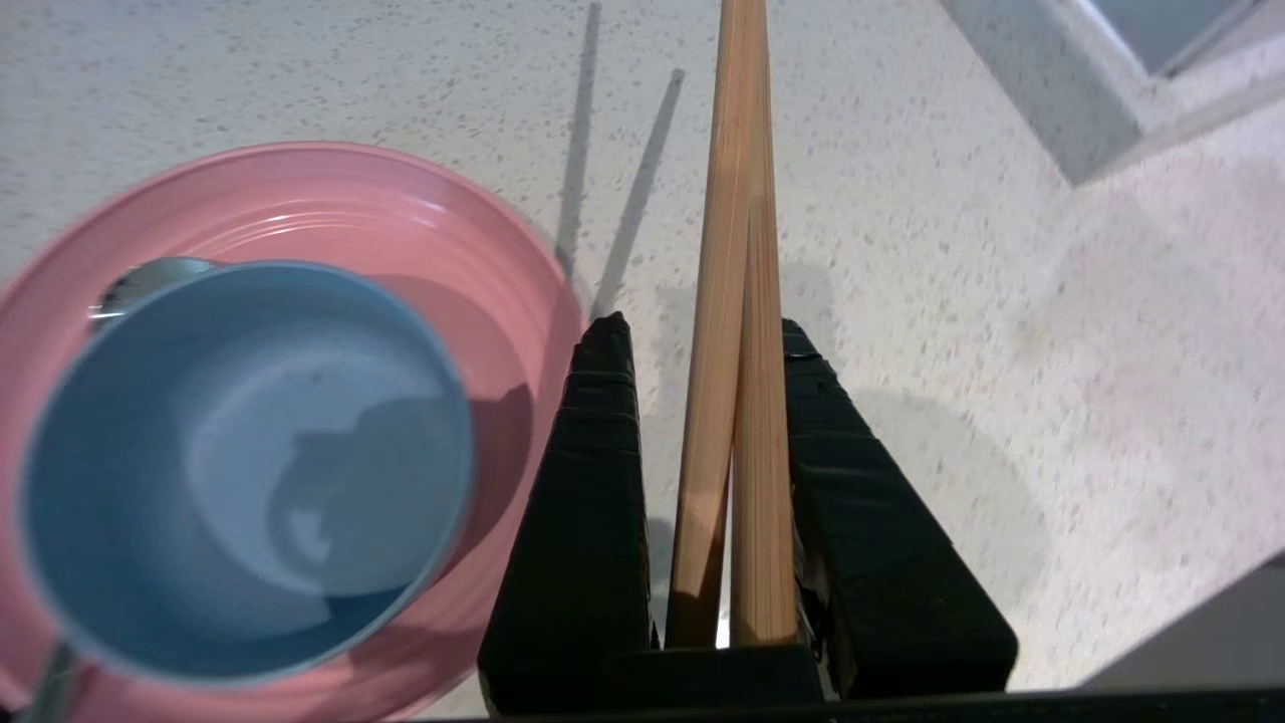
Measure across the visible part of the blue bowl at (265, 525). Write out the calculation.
Actual span: about 12.1 cm
Edges: (168, 287), (321, 660)
Span in pixels = sqrt((321 - 168)^2 + (660 - 287)^2) = 403 px
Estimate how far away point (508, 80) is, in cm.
28.4
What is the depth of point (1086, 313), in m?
0.271
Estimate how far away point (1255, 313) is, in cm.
27.9
